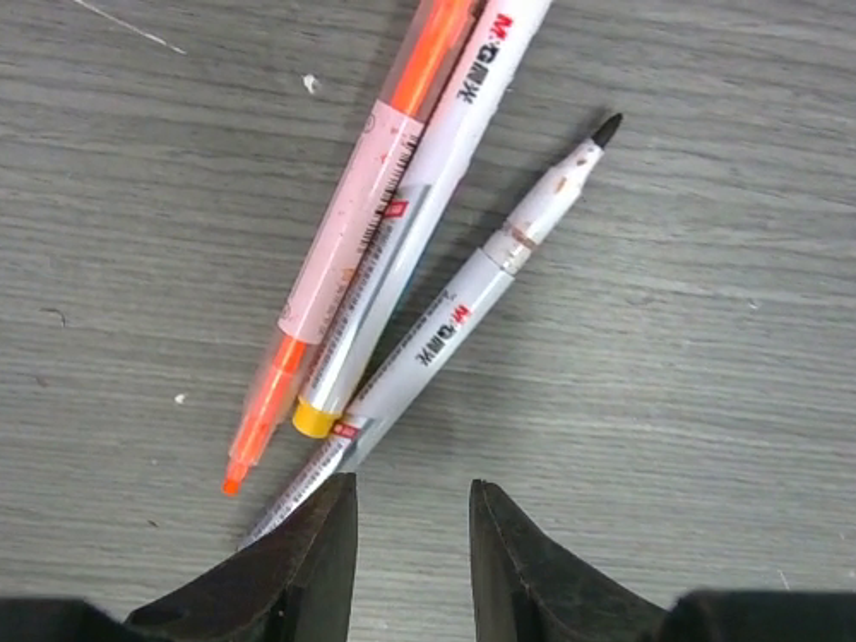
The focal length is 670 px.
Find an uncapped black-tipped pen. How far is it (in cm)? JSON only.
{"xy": [471, 291], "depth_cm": 13.7}
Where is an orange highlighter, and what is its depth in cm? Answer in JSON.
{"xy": [360, 206], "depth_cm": 12.9}
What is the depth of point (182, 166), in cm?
13.0
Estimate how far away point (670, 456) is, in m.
0.169
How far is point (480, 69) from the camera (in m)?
0.118
